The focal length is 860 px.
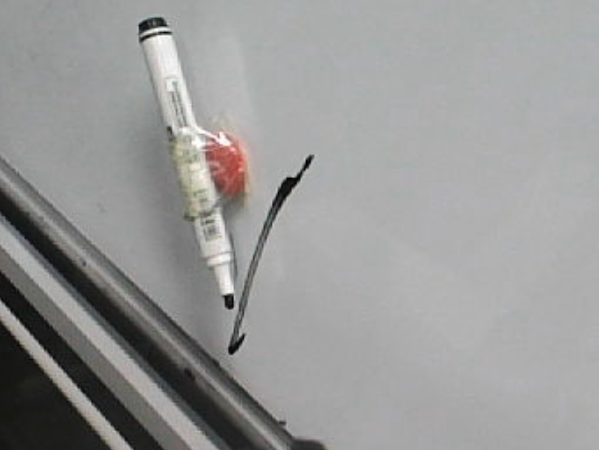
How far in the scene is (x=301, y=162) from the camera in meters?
0.370

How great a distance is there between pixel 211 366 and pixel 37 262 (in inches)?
6.87

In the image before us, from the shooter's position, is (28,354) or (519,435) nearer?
(519,435)

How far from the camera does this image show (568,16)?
281 mm

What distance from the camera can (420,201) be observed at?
1.081ft

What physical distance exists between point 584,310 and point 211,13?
0.212 meters

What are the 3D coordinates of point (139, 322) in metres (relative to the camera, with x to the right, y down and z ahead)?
(-0.088, 0.053, 0.467)

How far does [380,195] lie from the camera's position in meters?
0.343

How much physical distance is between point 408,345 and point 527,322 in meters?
0.055

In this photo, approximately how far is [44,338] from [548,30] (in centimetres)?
39.9

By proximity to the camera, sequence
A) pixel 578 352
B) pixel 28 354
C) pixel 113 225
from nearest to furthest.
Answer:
pixel 578 352 < pixel 113 225 < pixel 28 354

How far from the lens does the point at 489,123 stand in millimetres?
305

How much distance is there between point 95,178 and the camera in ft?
1.576

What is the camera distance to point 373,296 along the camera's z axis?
35.2 centimetres

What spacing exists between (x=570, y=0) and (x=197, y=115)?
7.48 inches

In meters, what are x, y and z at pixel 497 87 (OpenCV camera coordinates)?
(0.068, -0.047, 0.301)

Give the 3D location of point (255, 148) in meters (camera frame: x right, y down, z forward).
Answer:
(-0.020, -0.034, 0.389)

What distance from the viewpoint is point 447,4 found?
0.310 meters

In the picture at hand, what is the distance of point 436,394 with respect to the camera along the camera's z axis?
0.337 meters

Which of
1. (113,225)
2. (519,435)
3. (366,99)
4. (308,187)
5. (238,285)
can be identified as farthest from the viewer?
(113,225)

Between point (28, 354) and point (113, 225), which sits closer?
point (113, 225)

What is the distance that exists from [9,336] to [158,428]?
19.4 centimetres

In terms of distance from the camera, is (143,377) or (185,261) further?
(143,377)
